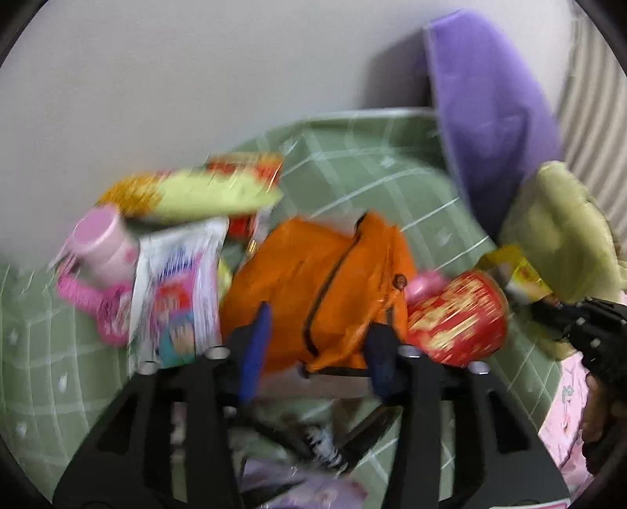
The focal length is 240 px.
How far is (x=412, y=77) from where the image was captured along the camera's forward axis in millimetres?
216

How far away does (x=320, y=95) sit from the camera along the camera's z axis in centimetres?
19.4

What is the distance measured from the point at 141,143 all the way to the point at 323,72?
169 millimetres

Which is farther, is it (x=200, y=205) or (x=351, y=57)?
(x=351, y=57)

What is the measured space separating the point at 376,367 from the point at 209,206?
0.439ft

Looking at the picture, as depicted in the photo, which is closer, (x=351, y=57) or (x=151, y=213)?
(x=151, y=213)

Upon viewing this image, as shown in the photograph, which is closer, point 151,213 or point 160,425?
point 160,425

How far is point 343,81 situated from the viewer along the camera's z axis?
0.191 m

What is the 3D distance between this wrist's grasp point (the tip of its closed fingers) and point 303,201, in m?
0.093

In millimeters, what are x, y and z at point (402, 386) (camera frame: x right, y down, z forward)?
(29, 43, 63)

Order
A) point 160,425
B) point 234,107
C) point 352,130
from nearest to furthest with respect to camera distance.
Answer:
point 160,425, point 234,107, point 352,130

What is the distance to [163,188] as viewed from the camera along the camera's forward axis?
14.5 centimetres

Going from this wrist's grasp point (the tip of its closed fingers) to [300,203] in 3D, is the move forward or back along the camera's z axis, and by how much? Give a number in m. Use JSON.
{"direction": "forward", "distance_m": 0.056}

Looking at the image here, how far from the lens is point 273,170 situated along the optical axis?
0.584ft

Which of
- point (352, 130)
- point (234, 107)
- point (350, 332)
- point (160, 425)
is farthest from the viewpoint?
point (352, 130)

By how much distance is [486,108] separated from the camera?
19.3 centimetres

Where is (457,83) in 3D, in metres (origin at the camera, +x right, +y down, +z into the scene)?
(0.158, -0.180, 0.174)

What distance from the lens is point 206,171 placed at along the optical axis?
169 mm

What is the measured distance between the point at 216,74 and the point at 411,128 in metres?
0.193

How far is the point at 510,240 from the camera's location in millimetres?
214

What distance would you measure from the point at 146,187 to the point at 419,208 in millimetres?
218

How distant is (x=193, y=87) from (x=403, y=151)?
0.214m

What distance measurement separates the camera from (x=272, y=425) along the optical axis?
0.115m

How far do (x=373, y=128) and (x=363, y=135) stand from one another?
0.012 meters

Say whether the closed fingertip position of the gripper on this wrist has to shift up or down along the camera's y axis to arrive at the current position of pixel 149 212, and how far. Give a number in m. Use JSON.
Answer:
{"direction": "up", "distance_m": 0.063}

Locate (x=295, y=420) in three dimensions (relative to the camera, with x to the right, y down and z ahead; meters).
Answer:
(-0.009, 0.101, 0.119)

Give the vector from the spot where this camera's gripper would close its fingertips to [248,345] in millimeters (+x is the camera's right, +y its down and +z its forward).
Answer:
(-22, -1, -49)
